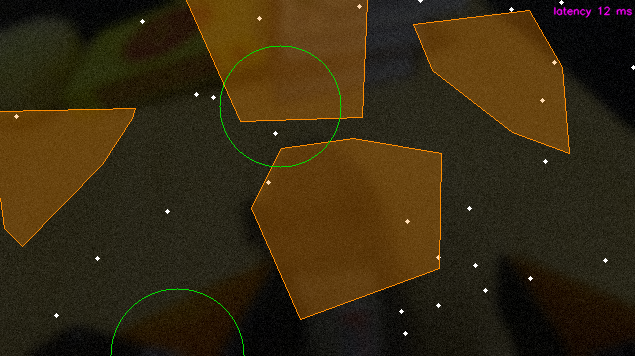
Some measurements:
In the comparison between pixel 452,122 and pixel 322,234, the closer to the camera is pixel 322,234.
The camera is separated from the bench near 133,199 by 36.1 centimetres.
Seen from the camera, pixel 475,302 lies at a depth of 25.1 centimetres.
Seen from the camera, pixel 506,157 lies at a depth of 33.0 centimetres.
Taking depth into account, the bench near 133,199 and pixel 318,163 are 19.7 centimetres apart.
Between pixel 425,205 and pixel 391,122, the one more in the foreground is pixel 425,205.
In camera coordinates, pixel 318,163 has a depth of 28.2 centimetres.
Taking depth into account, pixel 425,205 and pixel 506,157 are 9.4 centimetres apart.
